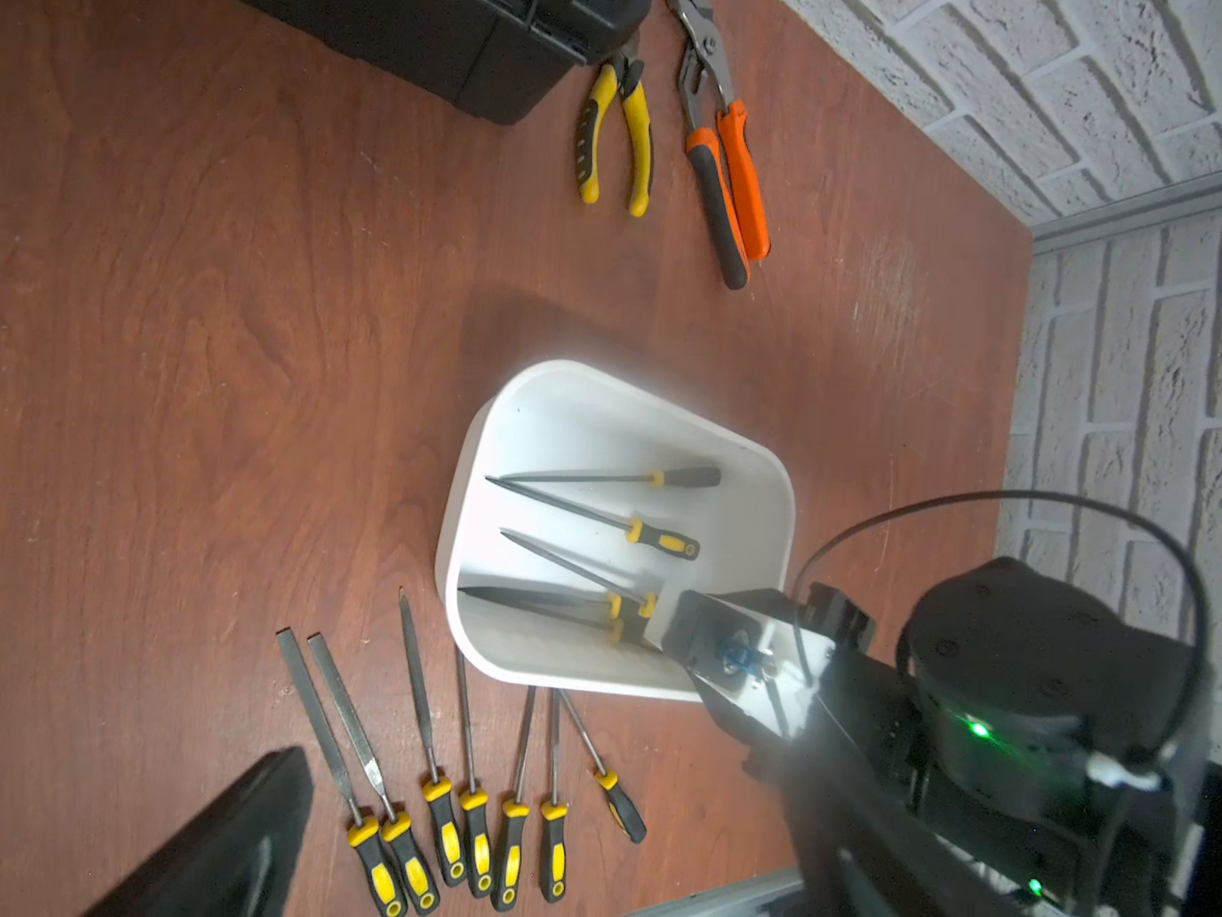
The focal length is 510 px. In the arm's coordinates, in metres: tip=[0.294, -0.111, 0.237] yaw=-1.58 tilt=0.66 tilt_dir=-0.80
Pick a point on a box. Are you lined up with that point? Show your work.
Box: pixel (589, 420)
Spot straight below the gripper: (358, 557)
Error right in the image ≈ 0.150 m
Error up in the image ≈ 0.076 m
Image right, in the arm's axes = (cos(yaw), sin(yaw)) = (cos(-1.58), sin(-1.58)) = (-0.009, -1.000)
Image up, in the arm's axes = (-sin(yaw), cos(yaw)) = (1.000, -0.009)
Move = error right × image right + error up × image up = 0.150 × (-0.009, -1.000) + 0.076 × (1.000, -0.009) = (0.075, -0.151) m
Target = tip + move = (0.294, -0.111) + (0.075, -0.151) = (0.369, -0.262) m
Length of the move = √(0.075² + (-0.151)²) = 0.169 m
Lined up (within 0.02 m)? 0.169 ≥ 0.02, so no
